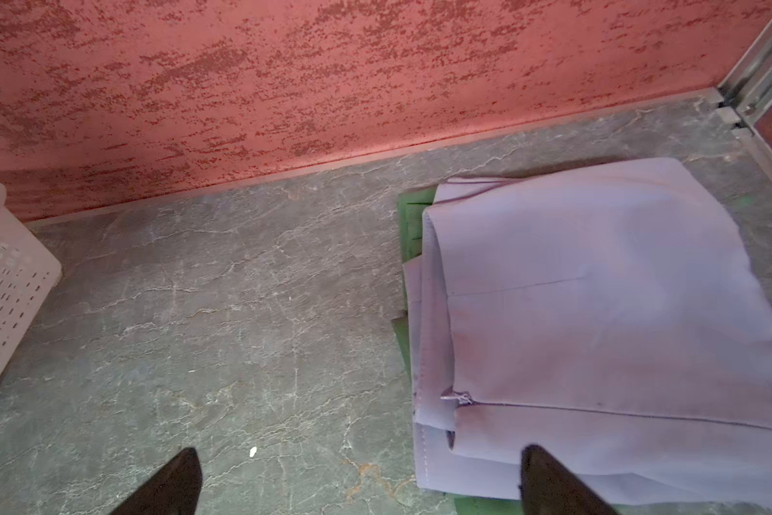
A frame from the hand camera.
Can you tell me which way the gripper should slide sideways to line up with the lavender skirt located at (600, 312)?
A: right
B: left
A
If the lavender skirt located at (600, 312) were slid to the dark green skirt located at (484, 512), which way would it move in the image, down or up?
A: down
B: up
A
Say the gripper slides left. Does it end up farther from the dark green skirt located at (484, 512)?
A: Yes
B: No
A
